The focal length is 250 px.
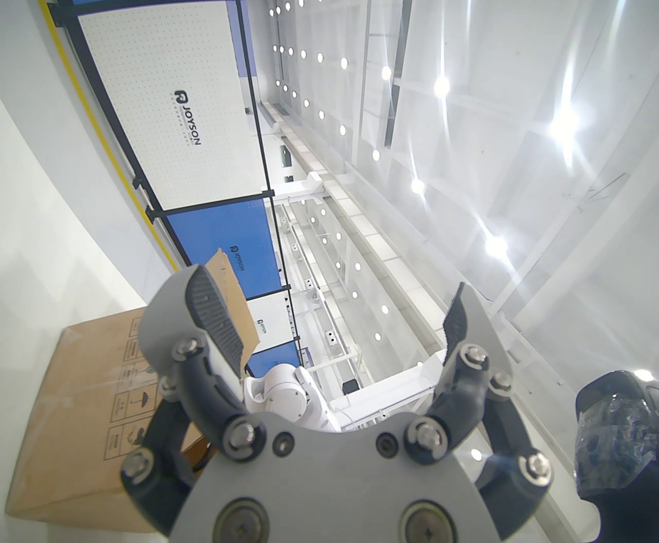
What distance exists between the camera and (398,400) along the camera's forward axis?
6722mm

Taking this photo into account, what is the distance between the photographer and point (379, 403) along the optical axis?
669.2cm

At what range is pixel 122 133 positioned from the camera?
1.80 m

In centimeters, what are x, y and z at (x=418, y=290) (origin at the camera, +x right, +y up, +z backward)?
(267.1, -63.5, -798.7)

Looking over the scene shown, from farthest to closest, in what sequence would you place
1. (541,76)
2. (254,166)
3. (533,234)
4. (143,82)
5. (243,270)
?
(533,234), (541,76), (243,270), (254,166), (143,82)

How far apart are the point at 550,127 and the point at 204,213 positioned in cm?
610.3

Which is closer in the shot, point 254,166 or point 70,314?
point 70,314

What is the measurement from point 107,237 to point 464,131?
7.17 metres

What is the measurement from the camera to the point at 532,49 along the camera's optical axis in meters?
4.03

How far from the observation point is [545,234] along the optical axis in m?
5.19

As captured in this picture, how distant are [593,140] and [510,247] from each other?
271.4cm

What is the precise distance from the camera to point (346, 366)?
7813 mm

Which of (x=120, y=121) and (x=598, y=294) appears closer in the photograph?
(x=120, y=121)

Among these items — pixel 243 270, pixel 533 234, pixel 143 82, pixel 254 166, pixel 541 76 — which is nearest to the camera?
pixel 143 82

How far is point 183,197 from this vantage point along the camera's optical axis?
2.25m

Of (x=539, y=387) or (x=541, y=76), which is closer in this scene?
(x=541, y=76)

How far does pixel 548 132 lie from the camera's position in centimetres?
442.7

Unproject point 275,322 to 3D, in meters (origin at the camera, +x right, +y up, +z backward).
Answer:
(-1.013, -0.862, -4.105)

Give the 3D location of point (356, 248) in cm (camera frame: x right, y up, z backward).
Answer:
(77.1, 90.5, -962.4)

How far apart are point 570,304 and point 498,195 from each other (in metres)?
2.92

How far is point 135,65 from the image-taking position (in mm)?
1594

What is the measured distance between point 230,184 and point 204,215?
0.42m

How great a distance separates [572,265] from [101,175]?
735.2 centimetres
